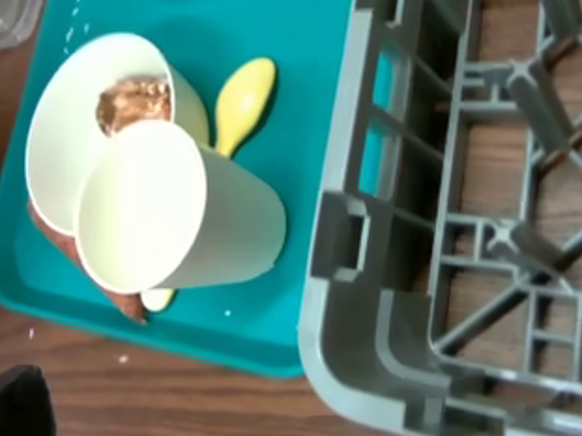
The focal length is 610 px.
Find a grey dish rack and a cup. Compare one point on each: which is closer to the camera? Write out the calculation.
Grey dish rack: at (438, 405), depth: about 19.0 cm
Cup: at (180, 219), depth: about 25.7 cm
Depths: 19.0 < 25.7
Answer: grey dish rack
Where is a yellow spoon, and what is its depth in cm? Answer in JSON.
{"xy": [246, 92], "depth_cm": 34.7}
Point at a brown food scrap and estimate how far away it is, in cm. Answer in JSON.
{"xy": [133, 101], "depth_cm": 37.4}
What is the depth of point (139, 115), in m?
0.370
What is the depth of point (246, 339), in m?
0.327
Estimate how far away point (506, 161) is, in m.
0.283
